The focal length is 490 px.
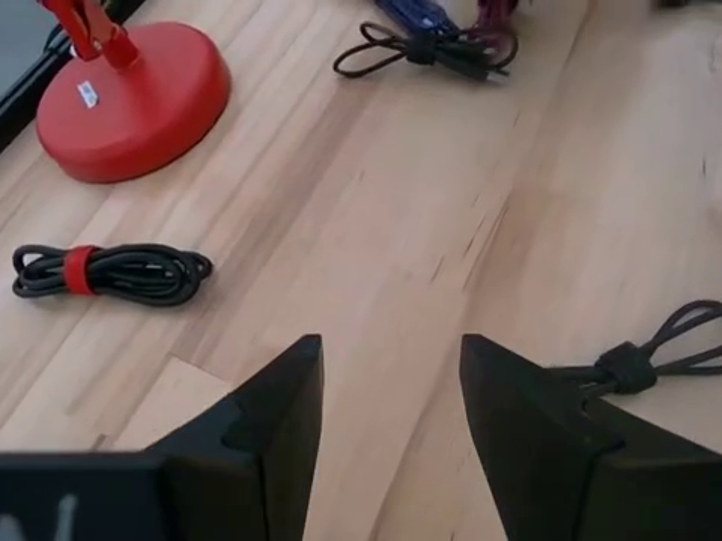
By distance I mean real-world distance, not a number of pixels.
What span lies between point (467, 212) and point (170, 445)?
234 millimetres

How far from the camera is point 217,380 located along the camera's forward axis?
25.1 centimetres

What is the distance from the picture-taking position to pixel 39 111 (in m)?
0.358

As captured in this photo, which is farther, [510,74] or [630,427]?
[510,74]

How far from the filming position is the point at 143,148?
0.326 metres

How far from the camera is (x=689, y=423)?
202 millimetres

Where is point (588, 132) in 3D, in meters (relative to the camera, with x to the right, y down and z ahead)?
(0.132, -0.080, 0.284)

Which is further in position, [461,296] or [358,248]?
[358,248]

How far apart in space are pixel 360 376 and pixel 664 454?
0.609 feet

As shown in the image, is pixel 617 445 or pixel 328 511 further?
pixel 328 511

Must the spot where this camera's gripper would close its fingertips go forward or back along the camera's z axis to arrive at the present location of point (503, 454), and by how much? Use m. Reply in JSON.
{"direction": "back", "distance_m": 0.025}

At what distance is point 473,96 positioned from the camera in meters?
0.316

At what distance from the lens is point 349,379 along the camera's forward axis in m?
0.238

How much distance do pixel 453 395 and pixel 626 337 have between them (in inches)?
3.28

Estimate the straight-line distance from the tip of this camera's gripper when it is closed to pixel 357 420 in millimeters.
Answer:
129

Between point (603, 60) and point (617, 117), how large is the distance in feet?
0.164

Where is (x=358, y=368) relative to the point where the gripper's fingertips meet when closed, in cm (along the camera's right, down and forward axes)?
(-0.9, 2.8, 13.0)

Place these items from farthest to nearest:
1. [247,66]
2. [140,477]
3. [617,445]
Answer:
[247,66] → [617,445] → [140,477]

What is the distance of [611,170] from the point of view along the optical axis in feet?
0.882

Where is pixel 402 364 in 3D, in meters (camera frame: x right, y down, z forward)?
(0.020, 0.046, 0.237)

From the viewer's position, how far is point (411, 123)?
0.314m

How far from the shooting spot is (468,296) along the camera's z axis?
0.814ft

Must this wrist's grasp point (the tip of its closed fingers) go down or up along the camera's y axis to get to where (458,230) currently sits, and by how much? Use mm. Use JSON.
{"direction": "up", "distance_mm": 42}

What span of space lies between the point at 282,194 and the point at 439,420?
167mm

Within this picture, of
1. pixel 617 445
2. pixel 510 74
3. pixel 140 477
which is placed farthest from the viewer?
pixel 510 74

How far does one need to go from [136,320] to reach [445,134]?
0.217 m

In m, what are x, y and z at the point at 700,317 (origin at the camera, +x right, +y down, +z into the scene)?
(0.151, 0.021, 0.218)
